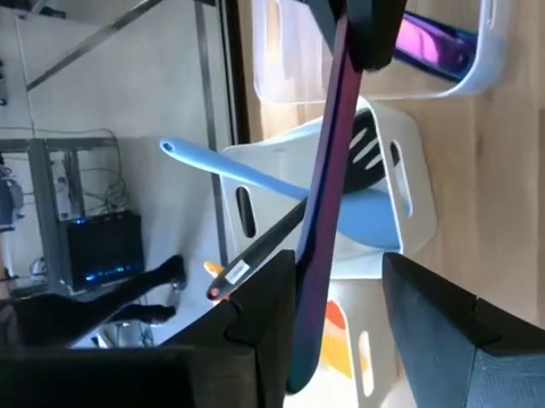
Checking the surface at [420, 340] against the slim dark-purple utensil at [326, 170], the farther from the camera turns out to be the slim dark-purple utensil at [326, 170].
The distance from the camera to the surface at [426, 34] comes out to 27.2 cm.
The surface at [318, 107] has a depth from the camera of 38.3 cm.
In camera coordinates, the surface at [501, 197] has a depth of 27.1 cm.
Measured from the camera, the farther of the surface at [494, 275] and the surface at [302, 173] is the surface at [302, 173].
